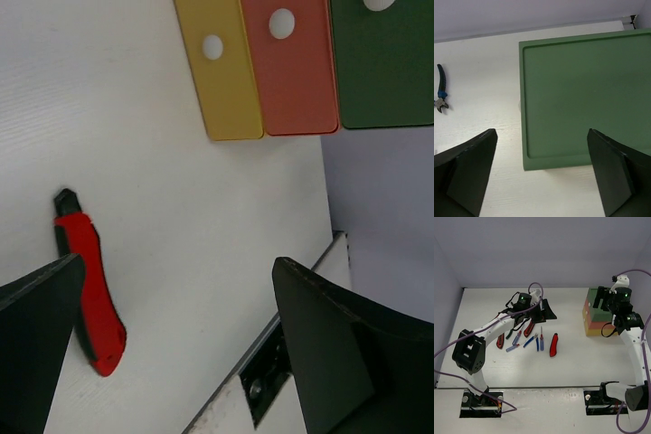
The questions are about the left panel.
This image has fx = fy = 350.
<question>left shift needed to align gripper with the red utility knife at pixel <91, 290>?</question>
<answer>yes</answer>
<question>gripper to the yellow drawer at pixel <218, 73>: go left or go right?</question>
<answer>right</answer>
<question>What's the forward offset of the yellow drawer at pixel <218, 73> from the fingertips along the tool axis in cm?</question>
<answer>24.1 cm</answer>
